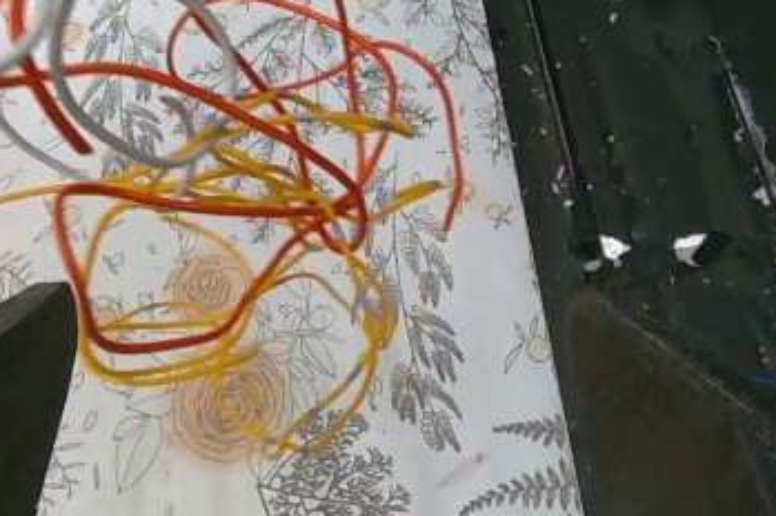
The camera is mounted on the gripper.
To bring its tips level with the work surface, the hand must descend 142 mm.
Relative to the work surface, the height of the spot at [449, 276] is 0 mm.
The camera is 281 mm above the work surface.
